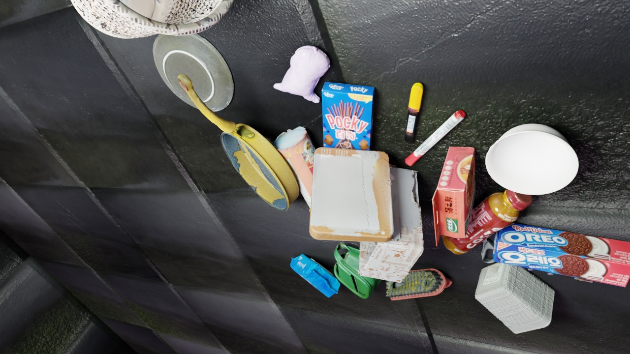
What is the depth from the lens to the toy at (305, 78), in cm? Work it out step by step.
Edges: (312, 45), (295, 95)
Actual span parallel to the image plane ≈ 8.6 cm
Span in the image = √((312 - 295)² + (95 - 45)²) = 53 px
Focal length ≈ 450 px
Distance from the camera = focal length × actual span / span in the image = 450 × 8.6 / 53 = 73.0 cm
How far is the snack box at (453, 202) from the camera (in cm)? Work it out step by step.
Edges: (459, 147), (448, 237)
Actual span parallel to the image plane ≈ 14.8 cm
Span in the image = √((459 - 448)² + (237 - 147)²) = 91 px
Distance from the camera = focal length × actual span / span in the image = 450 × 14.8 / 91 = 73.2 cm
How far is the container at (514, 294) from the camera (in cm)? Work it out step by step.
Edges: (474, 296), (554, 296)
Actual span parallel to the image plane ≈ 15.5 cm
Span in the image = 554 - 474 = 80 px
Distance from the camera = focal length × actual span / span in the image = 450 × 15.5 / 80 = 87.2 cm
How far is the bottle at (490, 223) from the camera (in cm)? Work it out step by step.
Edges: (450, 251), (519, 193)
Actual span parallel to the image plane ≈ 15.6 cm
Span in the image = √((519 - 450)² + (251 - 193)²) = 90 px
Distance from the camera = focal length × actual span / span in the image = 450 × 15.6 / 90 = 78.0 cm
